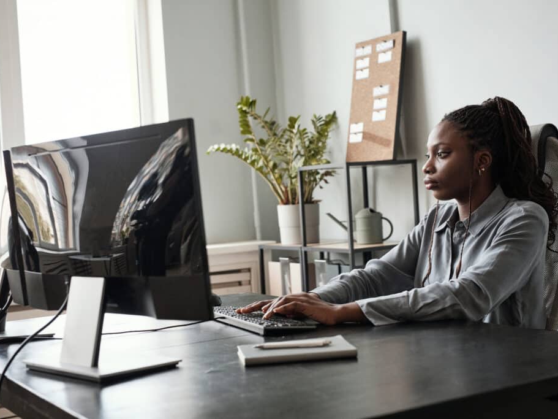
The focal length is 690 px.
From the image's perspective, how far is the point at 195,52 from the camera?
3969 millimetres

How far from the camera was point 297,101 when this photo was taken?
399cm

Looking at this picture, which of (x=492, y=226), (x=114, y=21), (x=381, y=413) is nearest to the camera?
(x=381, y=413)

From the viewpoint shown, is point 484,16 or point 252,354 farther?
point 484,16

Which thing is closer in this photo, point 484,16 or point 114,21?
point 484,16

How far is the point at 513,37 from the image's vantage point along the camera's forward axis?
8.72ft

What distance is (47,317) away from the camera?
6.38ft

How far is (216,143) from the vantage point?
405 centimetres

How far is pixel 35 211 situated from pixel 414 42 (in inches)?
84.3

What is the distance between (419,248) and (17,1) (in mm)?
2748

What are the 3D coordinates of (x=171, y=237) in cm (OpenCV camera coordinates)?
(-19, 5, 119)

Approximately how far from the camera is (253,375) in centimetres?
112

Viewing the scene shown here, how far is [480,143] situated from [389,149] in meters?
1.25

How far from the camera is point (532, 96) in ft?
8.50

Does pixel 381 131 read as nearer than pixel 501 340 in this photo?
No

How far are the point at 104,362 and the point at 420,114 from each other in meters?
2.19

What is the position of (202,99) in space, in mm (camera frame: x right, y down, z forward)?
(-441, -635, 3987)

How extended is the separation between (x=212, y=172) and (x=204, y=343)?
104 inches

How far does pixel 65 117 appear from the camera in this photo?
12.4 ft

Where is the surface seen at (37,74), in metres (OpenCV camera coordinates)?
(-1.31, -0.73, 3.72)

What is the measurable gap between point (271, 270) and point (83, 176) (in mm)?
2431

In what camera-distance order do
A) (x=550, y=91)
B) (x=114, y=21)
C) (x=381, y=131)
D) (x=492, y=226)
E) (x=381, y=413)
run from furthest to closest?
(x=114, y=21) → (x=381, y=131) → (x=550, y=91) → (x=492, y=226) → (x=381, y=413)

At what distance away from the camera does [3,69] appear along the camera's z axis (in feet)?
11.6
